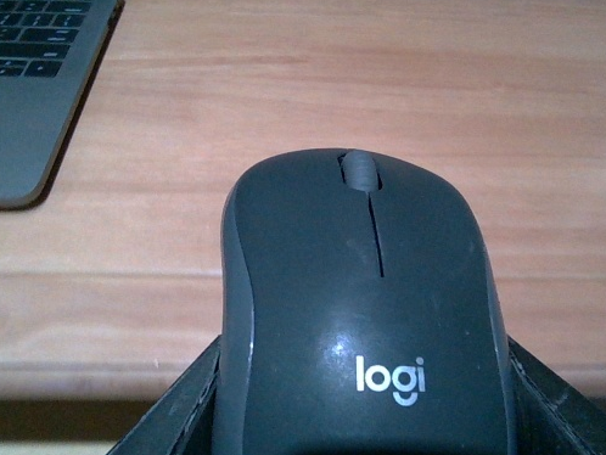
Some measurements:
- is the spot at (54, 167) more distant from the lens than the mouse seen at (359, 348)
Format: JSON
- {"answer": true}
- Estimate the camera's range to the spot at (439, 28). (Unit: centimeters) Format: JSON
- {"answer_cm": 34.1}
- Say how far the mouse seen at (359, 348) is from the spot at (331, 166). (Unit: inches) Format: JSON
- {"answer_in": 1.8}
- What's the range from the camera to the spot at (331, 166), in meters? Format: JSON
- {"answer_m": 0.107}
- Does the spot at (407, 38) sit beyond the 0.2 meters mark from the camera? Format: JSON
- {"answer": true}
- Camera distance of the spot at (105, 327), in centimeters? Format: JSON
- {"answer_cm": 18.0}
